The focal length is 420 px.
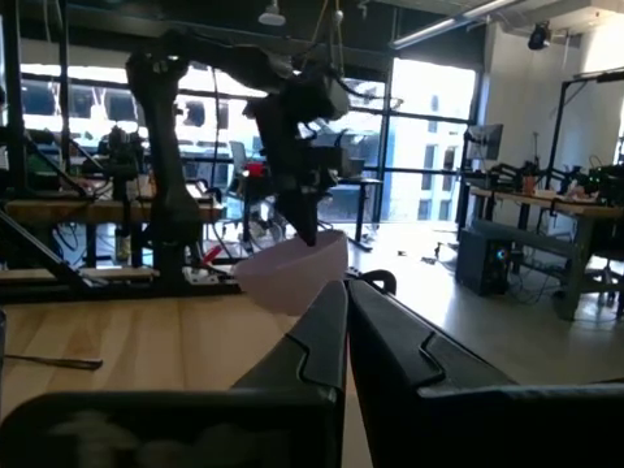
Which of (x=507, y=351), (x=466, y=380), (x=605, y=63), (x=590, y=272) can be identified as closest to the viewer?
(x=466, y=380)

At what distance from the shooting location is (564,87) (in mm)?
3663

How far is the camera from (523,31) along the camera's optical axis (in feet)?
15.585

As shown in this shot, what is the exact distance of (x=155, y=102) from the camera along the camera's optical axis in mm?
695

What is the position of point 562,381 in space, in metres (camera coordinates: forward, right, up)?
(2.229, 1.329, -0.783)

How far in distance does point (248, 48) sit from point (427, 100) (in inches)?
191.10

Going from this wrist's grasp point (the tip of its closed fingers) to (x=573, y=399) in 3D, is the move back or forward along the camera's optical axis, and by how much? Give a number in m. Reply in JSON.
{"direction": "back", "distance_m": 0.074}

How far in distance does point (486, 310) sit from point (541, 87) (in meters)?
3.181

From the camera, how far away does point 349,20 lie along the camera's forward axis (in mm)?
4650

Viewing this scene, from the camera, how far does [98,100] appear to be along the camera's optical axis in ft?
13.241

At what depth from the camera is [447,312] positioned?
10.193 feet

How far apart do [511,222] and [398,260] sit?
113.6cm

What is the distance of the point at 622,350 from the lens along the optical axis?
264.7 centimetres

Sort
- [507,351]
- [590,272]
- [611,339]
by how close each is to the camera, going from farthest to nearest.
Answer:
[590,272] > [611,339] > [507,351]

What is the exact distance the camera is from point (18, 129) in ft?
5.197

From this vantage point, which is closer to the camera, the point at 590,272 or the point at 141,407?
the point at 141,407

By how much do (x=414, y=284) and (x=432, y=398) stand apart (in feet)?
12.416

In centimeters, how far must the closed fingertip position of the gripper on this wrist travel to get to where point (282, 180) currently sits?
44.4

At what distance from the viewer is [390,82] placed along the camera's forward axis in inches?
192.45

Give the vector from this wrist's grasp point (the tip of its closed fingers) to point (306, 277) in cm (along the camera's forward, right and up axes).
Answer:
(42.1, -1.9, -3.6)

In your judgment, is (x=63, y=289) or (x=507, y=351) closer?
(x=63, y=289)

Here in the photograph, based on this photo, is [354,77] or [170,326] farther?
[354,77]

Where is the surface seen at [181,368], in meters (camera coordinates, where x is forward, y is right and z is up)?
(0.509, -0.156, -0.161)

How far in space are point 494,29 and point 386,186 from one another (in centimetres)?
213.1

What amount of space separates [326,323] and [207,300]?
2.267 ft

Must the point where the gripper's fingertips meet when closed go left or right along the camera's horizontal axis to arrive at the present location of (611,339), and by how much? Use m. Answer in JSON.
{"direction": "right", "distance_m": 1.990}

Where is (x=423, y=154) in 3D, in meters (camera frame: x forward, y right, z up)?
(5.100, 1.339, 0.965)
